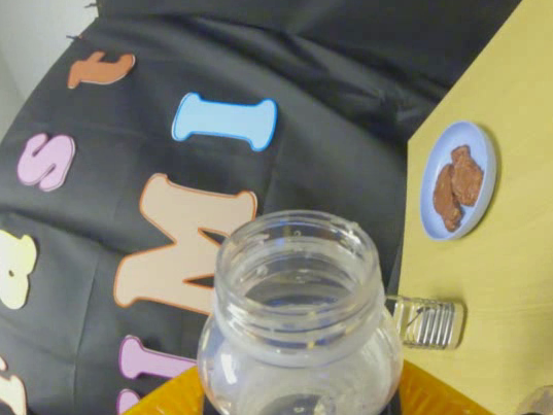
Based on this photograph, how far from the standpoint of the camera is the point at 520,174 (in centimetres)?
30.4

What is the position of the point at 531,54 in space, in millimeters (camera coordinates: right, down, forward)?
(311, -231, 289)

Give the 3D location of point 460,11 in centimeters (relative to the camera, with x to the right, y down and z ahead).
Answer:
(47.3, -61.8, 65.8)

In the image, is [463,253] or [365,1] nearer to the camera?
[463,253]

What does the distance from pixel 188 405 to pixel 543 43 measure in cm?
49.7

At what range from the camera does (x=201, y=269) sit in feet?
2.257

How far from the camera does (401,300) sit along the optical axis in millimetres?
354

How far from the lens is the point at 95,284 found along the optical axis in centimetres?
67.8

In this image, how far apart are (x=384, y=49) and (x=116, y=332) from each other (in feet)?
3.680

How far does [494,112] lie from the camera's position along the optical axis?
0.376 m

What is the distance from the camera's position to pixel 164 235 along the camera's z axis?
2.374 ft

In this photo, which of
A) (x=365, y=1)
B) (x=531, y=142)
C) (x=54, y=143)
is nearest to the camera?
(x=531, y=142)

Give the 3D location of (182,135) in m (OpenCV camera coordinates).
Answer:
(-0.246, -0.217, 0.843)

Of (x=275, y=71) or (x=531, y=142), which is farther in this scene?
(x=275, y=71)

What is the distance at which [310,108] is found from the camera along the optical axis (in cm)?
84.7

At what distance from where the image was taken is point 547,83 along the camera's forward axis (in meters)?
0.263

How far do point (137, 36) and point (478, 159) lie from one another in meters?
1.240

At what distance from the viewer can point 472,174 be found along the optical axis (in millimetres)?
389

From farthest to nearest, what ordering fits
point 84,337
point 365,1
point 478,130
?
point 365,1
point 84,337
point 478,130

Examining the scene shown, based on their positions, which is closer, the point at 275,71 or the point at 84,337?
the point at 84,337

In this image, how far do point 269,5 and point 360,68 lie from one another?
38.4 centimetres

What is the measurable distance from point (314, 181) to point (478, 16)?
27.57 inches

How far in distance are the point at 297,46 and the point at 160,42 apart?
48.9 centimetres
